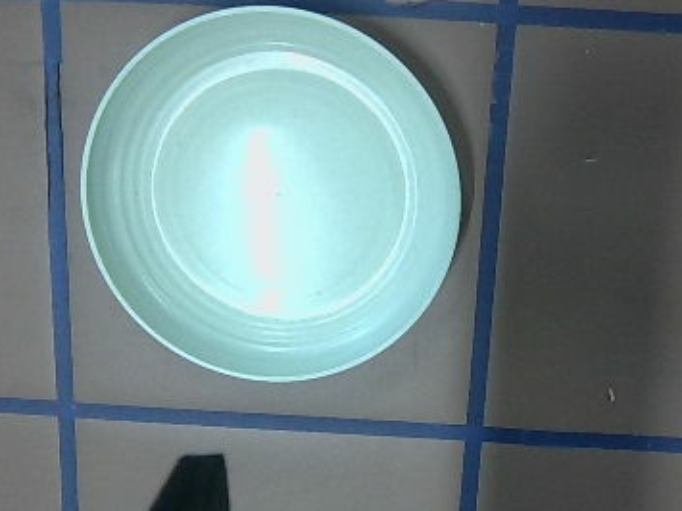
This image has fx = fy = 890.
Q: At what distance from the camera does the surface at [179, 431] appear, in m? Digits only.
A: 0.527
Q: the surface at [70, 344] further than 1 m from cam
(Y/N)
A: N
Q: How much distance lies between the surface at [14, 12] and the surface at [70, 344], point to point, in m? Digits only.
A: 0.185
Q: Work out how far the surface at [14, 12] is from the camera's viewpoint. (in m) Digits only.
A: 0.493
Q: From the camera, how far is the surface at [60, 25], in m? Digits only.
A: 0.491
